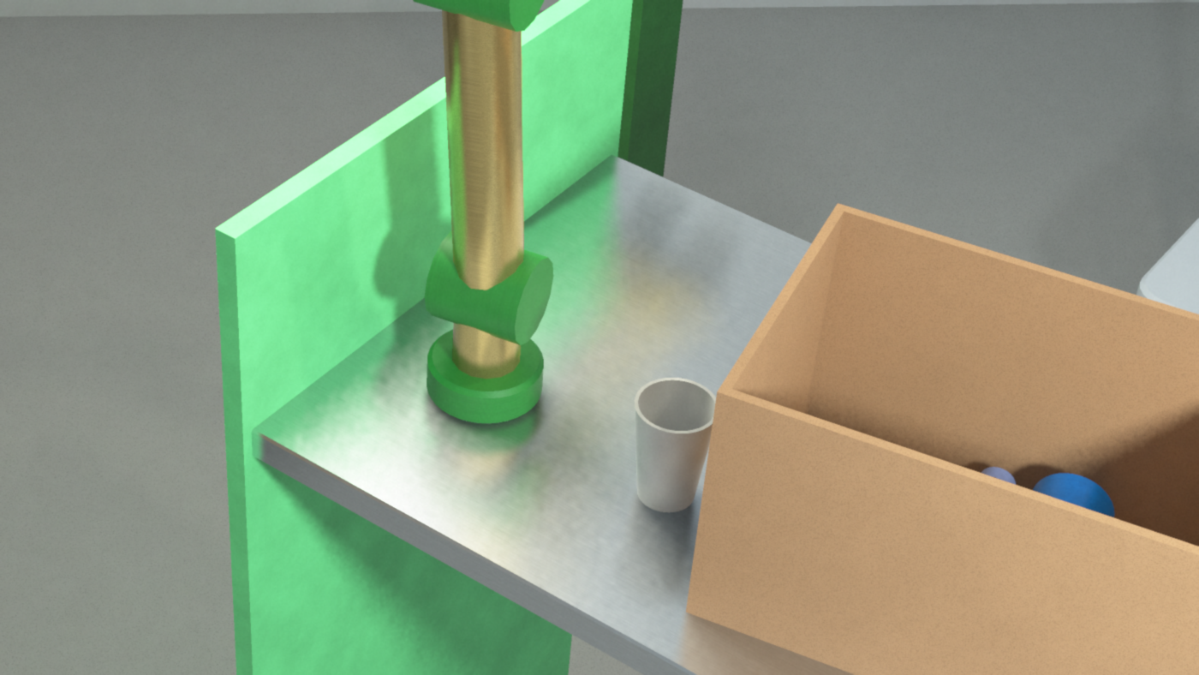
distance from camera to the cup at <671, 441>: 5.4 ft.
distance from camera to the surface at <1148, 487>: 5.6 ft.
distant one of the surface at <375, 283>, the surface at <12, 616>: The surface at <12, 616>.
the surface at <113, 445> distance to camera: 10.1 ft.
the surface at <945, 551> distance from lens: 4.9 ft.
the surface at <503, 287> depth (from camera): 5.6 ft.
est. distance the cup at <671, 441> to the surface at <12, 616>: 4.8 ft.
